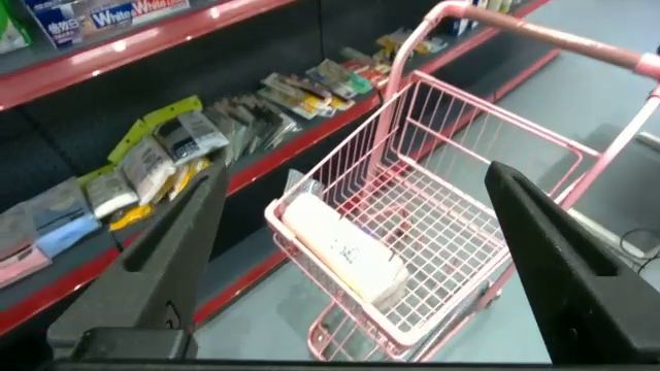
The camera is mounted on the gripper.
I'd like the distance from the camera to the long white pack at column 345, row 247.
A. 0.30 m
B. 0.49 m
Answer: B
I'd like the distance from the camera to the surface at column 377, row 51.
A. 2.71 m
B. 0.31 m
C. 1.32 m
D. 0.64 m
Answer: C
I'd like the distance from the camera to the surface at column 367, row 41.
A. 0.69 m
B. 1.34 m
C. 5.08 m
D. 2.61 m
Answer: B
I'd like the distance from the camera to the surface at column 509, row 309.
A. 0.57 m
B. 1.17 m
C. 0.28 m
D. 0.14 m
Answer: B
I'd like the distance from the camera to the surface at column 112, row 231.
A. 0.85 m
B. 0.42 m
Answer: A
